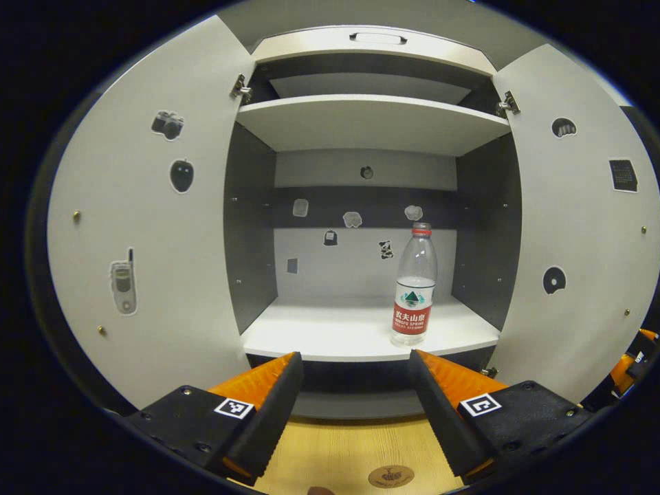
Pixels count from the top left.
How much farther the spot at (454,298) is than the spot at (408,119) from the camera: 0.204 m.
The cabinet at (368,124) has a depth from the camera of 0.358 m.
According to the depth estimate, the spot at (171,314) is 0.173 m from the camera.
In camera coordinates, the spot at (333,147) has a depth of 0.511 m.
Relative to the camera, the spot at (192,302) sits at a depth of 0.212 m.
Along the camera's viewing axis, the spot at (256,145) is 0.405 m out.
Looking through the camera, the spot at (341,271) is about 0.568 m away.
